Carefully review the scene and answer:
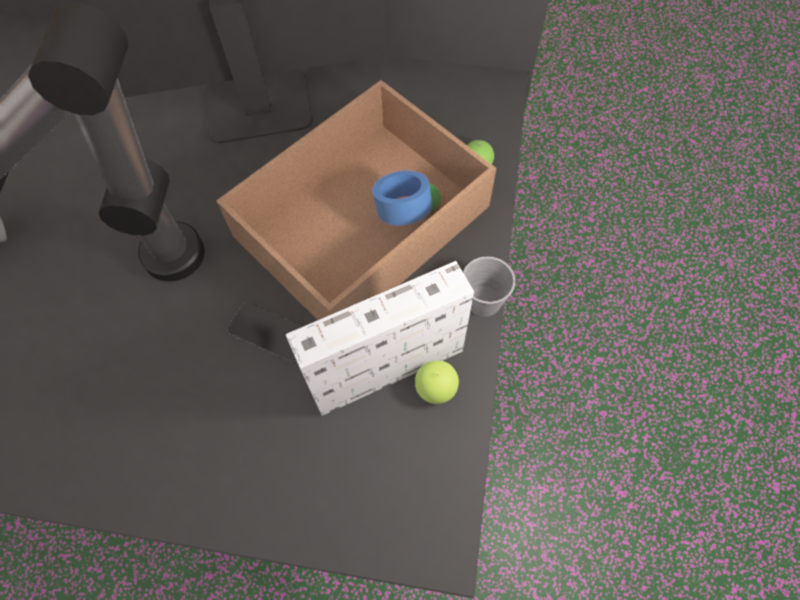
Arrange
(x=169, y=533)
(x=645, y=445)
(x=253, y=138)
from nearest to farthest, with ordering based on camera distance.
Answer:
(x=169, y=533)
(x=253, y=138)
(x=645, y=445)

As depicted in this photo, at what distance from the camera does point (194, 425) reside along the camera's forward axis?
1.07 metres

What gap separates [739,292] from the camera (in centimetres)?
191.8

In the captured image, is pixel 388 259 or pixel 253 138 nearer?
pixel 388 259

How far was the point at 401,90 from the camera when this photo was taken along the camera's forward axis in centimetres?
138.5

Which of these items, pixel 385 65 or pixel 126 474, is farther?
pixel 385 65

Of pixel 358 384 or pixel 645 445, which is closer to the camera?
pixel 358 384

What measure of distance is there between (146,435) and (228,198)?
1.401 feet

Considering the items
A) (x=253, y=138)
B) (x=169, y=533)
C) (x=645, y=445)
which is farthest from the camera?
(x=645, y=445)

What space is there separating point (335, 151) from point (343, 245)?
0.20m

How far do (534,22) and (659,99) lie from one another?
117.4 centimetres

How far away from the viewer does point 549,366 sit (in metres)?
1.83

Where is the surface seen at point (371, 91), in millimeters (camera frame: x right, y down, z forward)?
(-55, -401, 1226)

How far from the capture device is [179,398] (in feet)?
3.57

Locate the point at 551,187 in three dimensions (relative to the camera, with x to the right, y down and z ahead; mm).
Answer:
(499, -371, 2099)

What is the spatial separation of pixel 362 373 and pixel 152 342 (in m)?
0.41

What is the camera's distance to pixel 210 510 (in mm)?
1006

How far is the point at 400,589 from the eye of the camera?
5.175 feet

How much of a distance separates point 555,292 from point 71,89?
1.47m

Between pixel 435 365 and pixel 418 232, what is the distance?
0.747 feet

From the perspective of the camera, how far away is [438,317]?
3.050ft

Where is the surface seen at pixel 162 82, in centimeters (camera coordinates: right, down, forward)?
(-47.0, -43.0, 125.9)

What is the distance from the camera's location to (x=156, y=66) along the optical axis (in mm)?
1222
